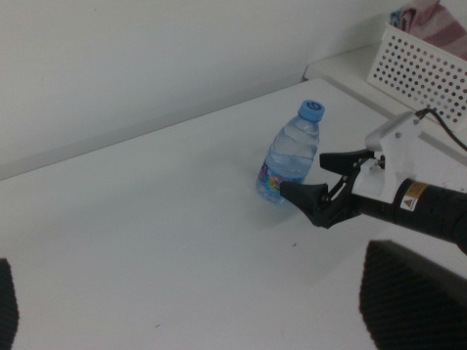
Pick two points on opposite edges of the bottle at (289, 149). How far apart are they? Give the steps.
True size ≈ 6.3 cm
Edges: (272, 142), (313, 160)
Apparent size = √((313 − 272)² + (160 − 142)²) = 45 px
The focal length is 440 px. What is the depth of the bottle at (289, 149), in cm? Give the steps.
Depth = focal length × true size / apparent size = 440 × 6.3 / 45 = 61.6 cm
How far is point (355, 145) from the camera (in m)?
0.818
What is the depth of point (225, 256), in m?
0.587
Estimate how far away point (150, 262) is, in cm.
56.9
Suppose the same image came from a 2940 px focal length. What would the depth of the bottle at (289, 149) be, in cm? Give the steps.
Depth = focal length × true size / apparent size = 2940 × 6.3 / 45 = 411.6 cm
